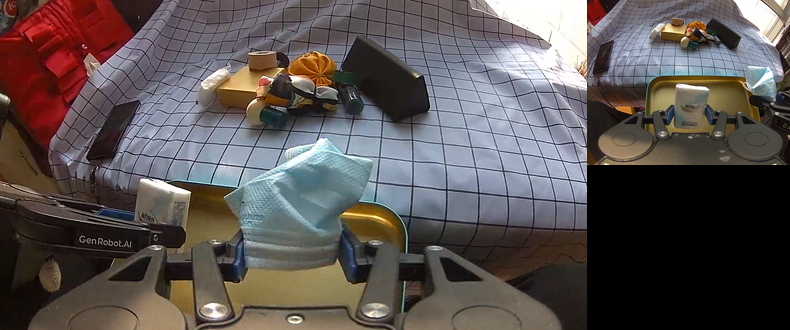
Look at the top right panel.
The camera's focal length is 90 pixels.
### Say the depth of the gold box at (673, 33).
Estimated at 29.8 centimeters.

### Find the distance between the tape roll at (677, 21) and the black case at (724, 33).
They're about 20.4 centimeters apart.

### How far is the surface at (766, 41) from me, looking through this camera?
Maybe 45.2 centimeters.

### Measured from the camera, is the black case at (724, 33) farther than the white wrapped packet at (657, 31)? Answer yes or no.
yes

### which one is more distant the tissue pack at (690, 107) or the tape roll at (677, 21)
The tape roll sits farther back.

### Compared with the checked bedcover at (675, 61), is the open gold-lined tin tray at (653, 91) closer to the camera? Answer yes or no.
yes

